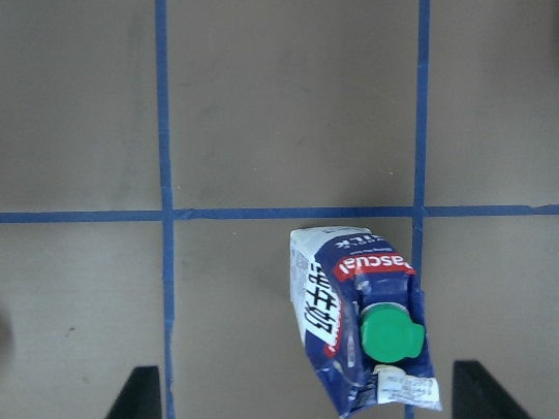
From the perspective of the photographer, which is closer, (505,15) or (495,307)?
(505,15)

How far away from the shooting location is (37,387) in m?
0.462

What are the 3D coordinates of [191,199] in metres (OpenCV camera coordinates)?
(-0.082, -0.009, 0.442)

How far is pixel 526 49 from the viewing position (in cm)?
43.7

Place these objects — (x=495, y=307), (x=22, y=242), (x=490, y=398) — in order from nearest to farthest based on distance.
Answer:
(x=490, y=398), (x=22, y=242), (x=495, y=307)

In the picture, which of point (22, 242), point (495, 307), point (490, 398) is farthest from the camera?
point (495, 307)

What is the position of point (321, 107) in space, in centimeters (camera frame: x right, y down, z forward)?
(3.9, -9.3, 43.5)

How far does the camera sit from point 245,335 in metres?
0.465

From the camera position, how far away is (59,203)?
0.436 metres

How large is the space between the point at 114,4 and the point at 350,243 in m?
0.294

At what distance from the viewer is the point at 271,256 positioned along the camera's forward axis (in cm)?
45.4

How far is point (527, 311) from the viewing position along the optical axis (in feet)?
1.561

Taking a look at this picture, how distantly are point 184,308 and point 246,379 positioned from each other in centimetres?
9.4

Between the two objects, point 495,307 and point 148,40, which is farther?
point 495,307

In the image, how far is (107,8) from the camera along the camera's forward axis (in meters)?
0.412

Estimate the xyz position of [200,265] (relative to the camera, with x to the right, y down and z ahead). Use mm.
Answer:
(-74, 53, 452)

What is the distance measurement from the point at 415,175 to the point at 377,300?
202mm

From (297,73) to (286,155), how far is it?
0.243ft

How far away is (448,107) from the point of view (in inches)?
17.38

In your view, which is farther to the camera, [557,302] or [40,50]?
[557,302]

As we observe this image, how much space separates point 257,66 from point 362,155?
4.94 inches

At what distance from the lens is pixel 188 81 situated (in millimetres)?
425

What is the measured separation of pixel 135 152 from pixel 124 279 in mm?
120
